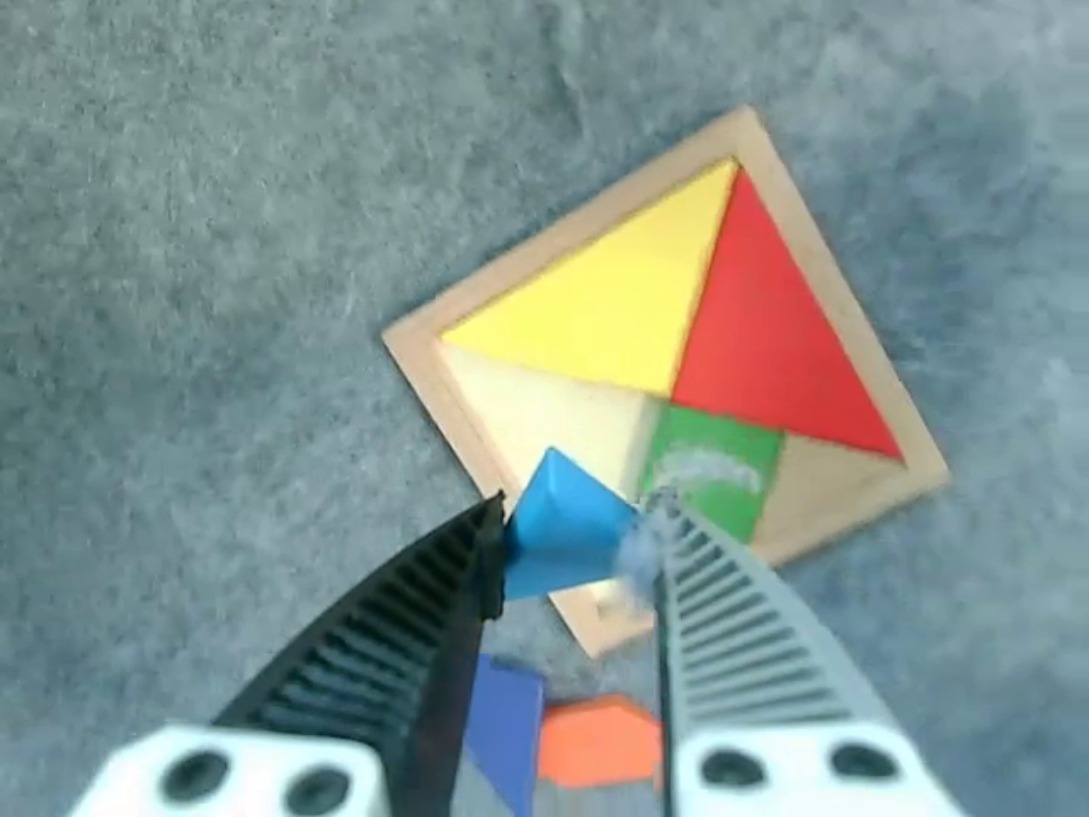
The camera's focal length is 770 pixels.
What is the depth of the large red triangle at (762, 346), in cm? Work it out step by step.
Actual size ~ 4.7 cm
Opposite edges: (673, 396), (823, 312)
Size in the image = sqrt((823 - 673)**2 + (396 - 312)**2) = 172 px
Distance = focal length * actual size / size in the image = 770 * 4.7 / 172 = 21.0 cm
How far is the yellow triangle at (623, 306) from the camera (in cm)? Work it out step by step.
Actual size ~ 4.6 cm
Opposite edges: (586, 245), (671, 384)
Size in the image = sqrt((671 - 586)**2 + (384 - 245)**2) = 163 px
Distance = focal length * actual size / size in the image = 770 * 4.6 / 163 = 21.7 cm
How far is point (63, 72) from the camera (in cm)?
23.1
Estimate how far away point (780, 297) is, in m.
0.212
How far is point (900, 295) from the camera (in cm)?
21.6
